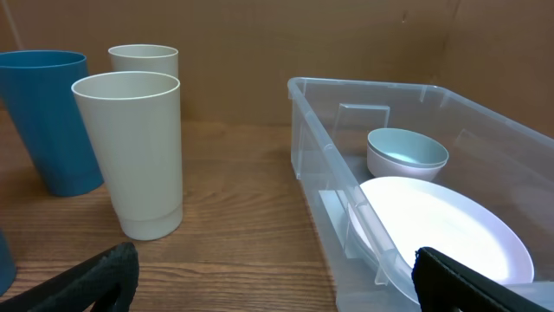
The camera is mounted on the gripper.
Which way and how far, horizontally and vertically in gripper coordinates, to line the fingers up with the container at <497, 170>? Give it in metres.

0.295 to the right / 0.109 down

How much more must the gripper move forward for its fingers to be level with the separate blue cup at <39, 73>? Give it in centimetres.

21.5

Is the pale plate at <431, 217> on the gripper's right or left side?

right

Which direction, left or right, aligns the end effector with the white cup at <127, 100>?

left

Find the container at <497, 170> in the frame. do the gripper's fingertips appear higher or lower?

Lower.

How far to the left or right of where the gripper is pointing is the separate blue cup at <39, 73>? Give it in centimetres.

23.8 to the left

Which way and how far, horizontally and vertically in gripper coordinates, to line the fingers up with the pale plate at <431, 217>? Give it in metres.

0.192 to the right / 0.150 down

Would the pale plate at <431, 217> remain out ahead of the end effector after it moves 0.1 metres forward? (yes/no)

Yes.

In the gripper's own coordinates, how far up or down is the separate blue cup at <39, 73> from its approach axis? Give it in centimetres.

2.5 up

